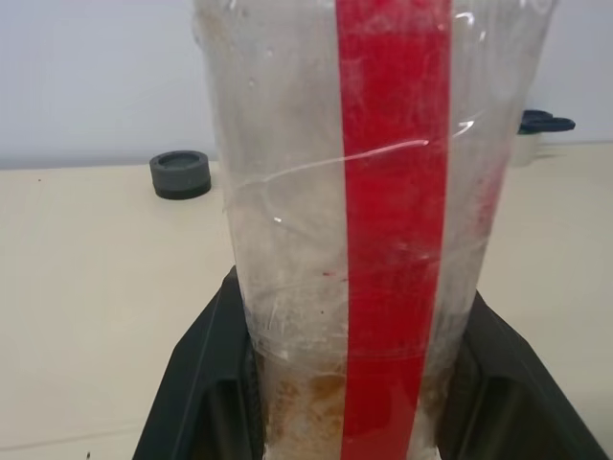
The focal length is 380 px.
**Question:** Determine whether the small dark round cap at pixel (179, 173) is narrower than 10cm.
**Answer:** Yep.

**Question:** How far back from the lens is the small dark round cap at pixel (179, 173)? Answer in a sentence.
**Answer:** From the lens, the small dark round cap at pixel (179, 173) is about 42.6cm away.

